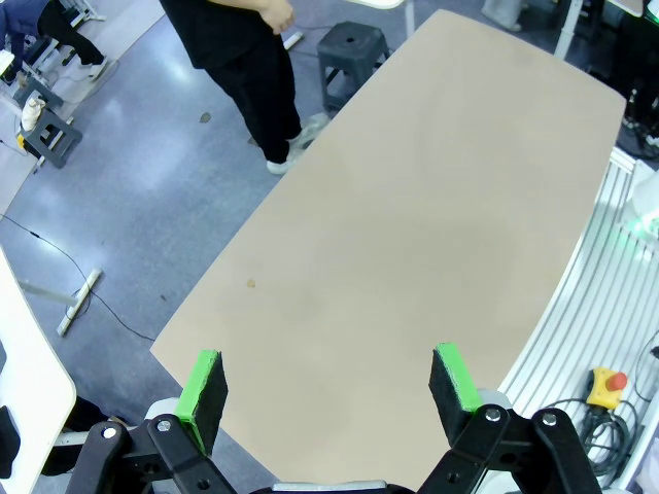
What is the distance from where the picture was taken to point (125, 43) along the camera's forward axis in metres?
2.80

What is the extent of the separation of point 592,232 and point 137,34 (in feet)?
12.47

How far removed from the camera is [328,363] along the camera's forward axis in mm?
654

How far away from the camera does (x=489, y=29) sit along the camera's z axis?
2.781 feet

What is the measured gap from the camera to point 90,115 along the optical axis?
8.250ft

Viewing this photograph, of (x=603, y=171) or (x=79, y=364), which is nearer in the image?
(x=603, y=171)

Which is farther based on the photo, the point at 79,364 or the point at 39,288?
the point at 79,364

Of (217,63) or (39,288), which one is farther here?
(39,288)

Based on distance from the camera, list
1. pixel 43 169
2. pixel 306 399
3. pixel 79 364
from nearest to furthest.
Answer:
1. pixel 306 399
2. pixel 79 364
3. pixel 43 169

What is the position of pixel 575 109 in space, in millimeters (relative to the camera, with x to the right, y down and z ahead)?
(599, -351, 718)

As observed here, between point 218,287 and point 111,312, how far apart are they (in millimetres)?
1498

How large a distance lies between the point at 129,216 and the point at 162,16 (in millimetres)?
2210

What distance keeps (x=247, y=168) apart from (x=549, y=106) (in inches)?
60.63

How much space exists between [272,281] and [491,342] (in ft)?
1.41

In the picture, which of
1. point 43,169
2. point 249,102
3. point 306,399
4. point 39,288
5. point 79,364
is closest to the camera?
point 306,399

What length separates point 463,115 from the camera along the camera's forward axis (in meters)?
0.77

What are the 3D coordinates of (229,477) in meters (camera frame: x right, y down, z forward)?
(-0.447, 1.007, 1.438)

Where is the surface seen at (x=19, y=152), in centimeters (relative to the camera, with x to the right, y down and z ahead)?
(-289.3, -94.9, 253.6)

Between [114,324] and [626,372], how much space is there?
2.21 meters

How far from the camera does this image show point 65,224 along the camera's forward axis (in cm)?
215.9

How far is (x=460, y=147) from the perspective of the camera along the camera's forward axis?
0.74m

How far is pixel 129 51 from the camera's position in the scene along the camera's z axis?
2.73 metres

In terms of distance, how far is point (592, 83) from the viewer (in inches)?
28.76
